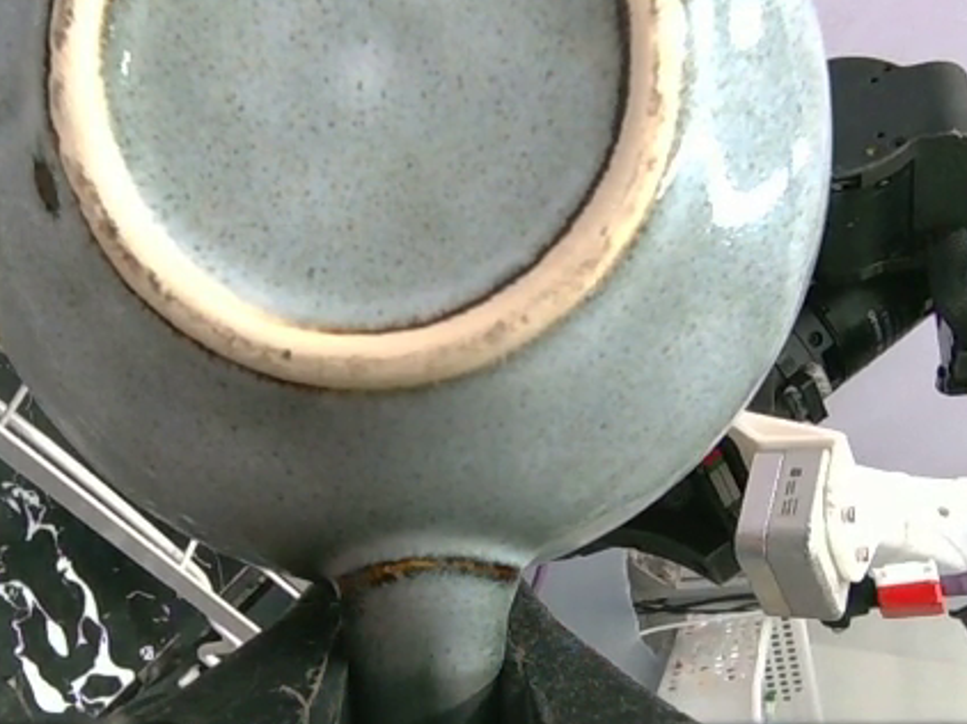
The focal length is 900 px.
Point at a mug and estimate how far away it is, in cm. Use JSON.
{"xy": [392, 209], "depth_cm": 8.0}
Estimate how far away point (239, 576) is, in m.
0.42
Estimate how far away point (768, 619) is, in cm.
81.9
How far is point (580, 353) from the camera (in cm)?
8.2
